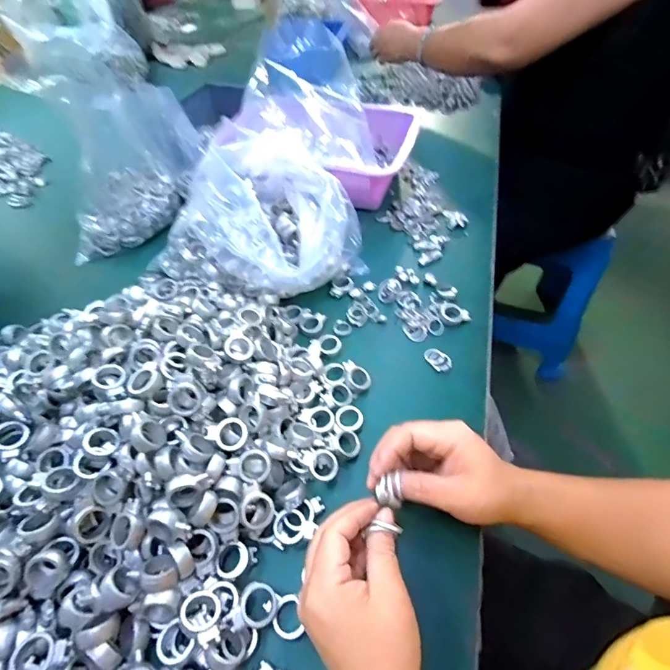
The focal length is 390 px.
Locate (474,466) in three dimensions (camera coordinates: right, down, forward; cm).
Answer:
(10.1, 9.5, 28.3)

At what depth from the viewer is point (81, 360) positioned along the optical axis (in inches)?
13.76

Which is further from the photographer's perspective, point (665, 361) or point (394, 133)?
point (665, 361)

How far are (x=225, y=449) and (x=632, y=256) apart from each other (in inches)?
62.85

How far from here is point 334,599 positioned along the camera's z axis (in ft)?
0.753

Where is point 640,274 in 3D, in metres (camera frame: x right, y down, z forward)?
(1.114, -0.220, 1.427)

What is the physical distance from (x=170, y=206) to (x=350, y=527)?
1.716 feet

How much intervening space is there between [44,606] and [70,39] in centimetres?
107.7

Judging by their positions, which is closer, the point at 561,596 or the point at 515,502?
the point at 515,502

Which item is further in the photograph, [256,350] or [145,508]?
[256,350]

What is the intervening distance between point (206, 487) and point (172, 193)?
1.518 feet

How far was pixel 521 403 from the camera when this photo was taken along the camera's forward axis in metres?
1.092

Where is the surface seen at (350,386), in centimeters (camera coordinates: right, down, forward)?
(1.5, 5.2, 39.7)

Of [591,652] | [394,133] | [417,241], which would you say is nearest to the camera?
[591,652]

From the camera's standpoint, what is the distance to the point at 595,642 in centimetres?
35.5

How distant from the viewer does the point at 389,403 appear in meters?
0.412

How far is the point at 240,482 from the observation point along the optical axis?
0.309m

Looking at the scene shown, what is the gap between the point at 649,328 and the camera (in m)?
1.299

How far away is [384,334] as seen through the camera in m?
0.458

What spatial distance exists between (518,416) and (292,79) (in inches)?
37.79

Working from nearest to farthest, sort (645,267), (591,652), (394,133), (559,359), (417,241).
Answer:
(591,652) < (417,241) < (394,133) < (559,359) < (645,267)

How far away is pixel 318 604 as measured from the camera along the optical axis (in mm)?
228

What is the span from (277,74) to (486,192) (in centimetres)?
36.6
